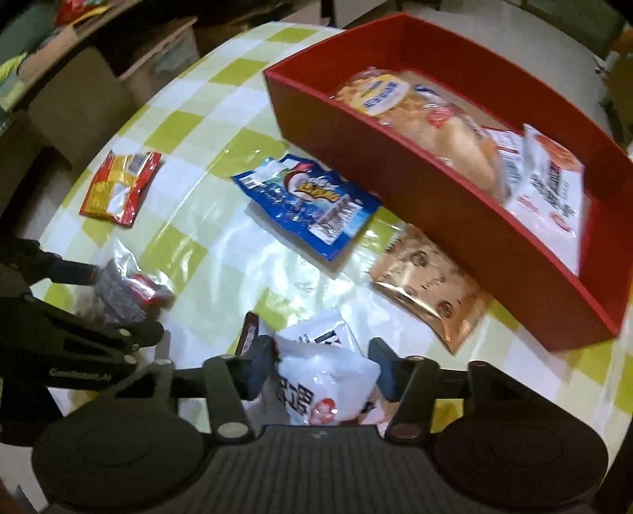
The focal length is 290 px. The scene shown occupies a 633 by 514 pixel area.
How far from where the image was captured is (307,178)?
7.92 inches

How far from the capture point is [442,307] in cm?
16.7

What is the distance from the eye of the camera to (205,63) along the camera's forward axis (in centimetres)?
30.2

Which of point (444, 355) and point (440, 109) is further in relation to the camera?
point (444, 355)

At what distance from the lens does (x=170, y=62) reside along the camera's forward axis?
326 mm

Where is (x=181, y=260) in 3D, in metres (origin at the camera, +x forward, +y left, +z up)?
(0.205, 0.104, 0.011)

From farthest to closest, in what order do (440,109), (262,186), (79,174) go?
1. (79,174)
2. (262,186)
3. (440,109)

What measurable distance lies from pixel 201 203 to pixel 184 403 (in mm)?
153

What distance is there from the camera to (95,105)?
240 millimetres

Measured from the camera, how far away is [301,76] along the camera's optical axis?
19.2 cm

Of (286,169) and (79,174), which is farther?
(79,174)

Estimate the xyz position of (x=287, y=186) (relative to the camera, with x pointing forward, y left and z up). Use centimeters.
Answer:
(19.3, 2.2, 6.0)

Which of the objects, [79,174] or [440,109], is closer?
[440,109]

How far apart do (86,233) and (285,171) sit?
21.4 centimetres

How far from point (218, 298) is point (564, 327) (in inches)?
8.86

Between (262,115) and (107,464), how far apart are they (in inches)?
11.14

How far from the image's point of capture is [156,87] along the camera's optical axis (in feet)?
1.107

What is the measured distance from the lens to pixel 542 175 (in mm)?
162

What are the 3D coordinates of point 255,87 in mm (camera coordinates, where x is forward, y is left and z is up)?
(265, 69, 202)

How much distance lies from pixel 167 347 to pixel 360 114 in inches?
7.71

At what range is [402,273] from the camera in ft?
0.580

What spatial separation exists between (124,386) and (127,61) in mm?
517

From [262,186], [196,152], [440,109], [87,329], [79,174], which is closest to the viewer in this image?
[87,329]
